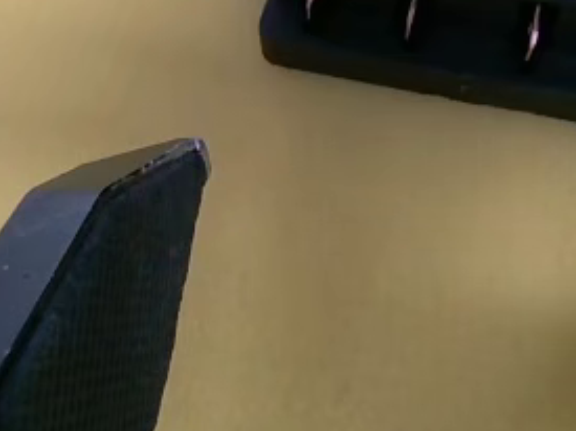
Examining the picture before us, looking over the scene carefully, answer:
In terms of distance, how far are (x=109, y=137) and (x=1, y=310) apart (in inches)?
2.29

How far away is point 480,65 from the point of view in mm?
118

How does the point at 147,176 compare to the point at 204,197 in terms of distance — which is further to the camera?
the point at 204,197

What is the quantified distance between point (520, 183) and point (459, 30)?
0.02 metres

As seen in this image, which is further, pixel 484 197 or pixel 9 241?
pixel 484 197

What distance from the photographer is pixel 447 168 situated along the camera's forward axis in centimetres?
11.8

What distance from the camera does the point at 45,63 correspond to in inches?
5.05

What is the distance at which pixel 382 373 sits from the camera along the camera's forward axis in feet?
0.35

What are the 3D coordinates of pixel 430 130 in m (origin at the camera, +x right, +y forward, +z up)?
(0.021, 0.121, 0.013)

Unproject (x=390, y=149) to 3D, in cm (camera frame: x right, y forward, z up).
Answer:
(1.5, 12.0, 1.0)

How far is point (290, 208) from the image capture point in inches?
4.61

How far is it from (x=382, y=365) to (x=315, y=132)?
0.04 metres

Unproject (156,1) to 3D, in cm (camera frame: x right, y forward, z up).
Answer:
(-2.1, 13.3, 3.4)

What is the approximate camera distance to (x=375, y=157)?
12.0 cm

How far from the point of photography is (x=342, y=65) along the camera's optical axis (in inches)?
4.84

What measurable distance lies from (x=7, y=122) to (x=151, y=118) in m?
0.02

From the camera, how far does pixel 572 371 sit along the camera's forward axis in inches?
4.15

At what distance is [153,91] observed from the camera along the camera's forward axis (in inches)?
4.96

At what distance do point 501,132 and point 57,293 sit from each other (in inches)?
2.88

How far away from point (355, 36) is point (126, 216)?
52 millimetres

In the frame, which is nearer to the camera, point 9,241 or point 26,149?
point 9,241
